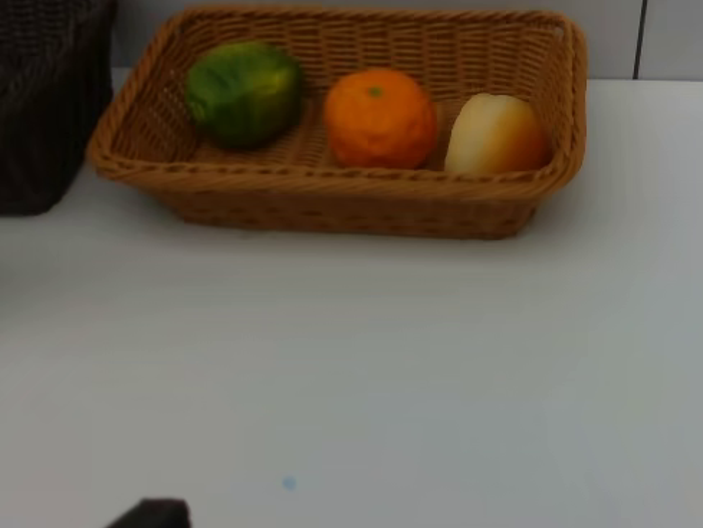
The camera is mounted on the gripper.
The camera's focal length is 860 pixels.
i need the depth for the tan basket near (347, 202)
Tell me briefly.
The distance between the lens and the tan basket near (347, 202) is 51.7 centimeters.
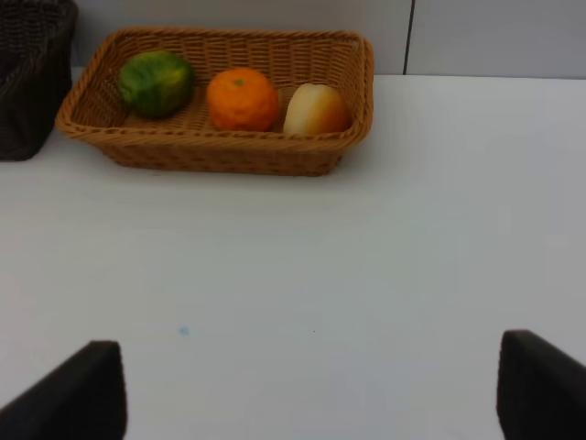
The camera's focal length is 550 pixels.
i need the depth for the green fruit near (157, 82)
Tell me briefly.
The distance between the lens and the green fruit near (157, 82) is 56.4 centimeters.
